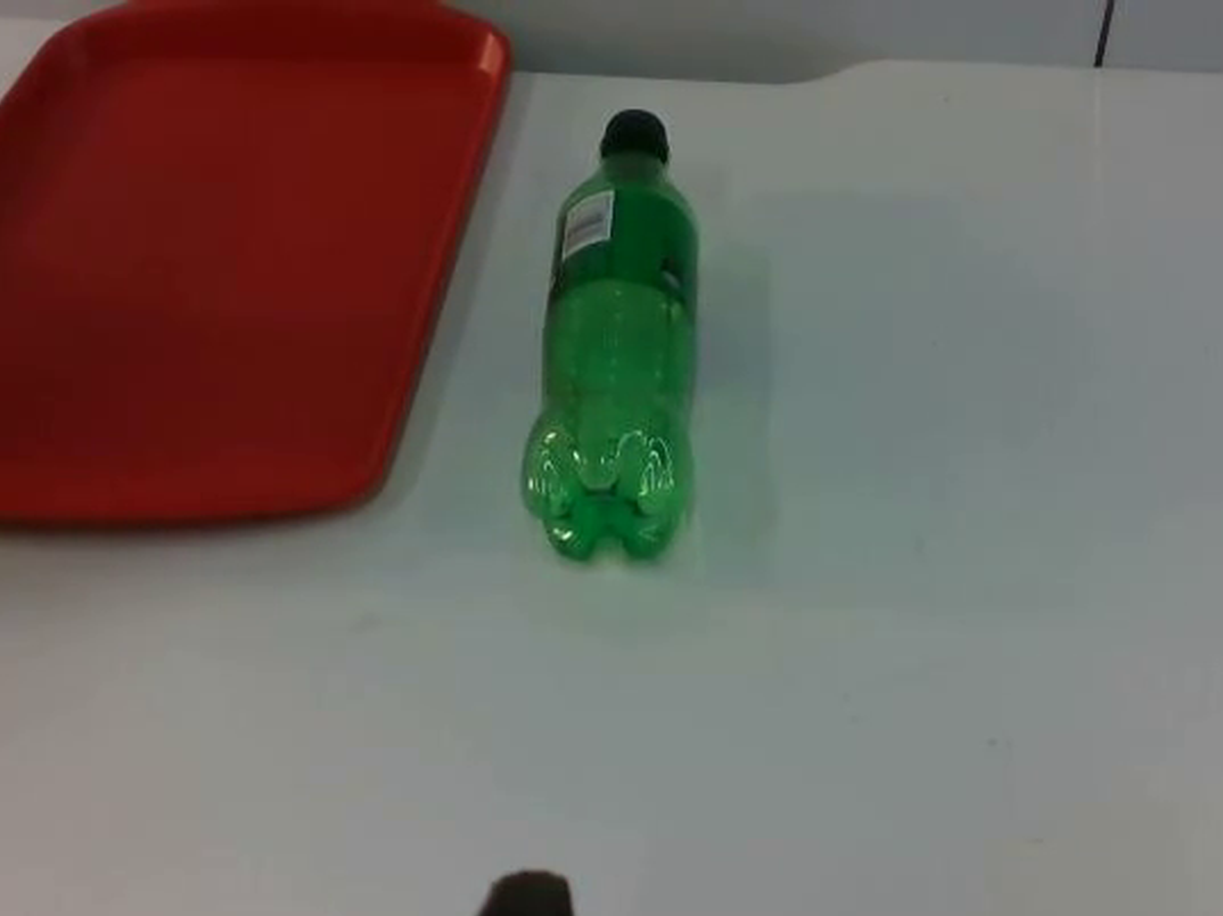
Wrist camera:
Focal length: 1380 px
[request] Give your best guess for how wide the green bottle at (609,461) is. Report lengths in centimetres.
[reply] 6 centimetres
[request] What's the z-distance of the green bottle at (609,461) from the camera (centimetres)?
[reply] 48 centimetres
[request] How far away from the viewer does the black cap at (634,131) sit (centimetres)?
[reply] 61 centimetres
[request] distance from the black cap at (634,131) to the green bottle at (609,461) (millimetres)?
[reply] 207 millimetres
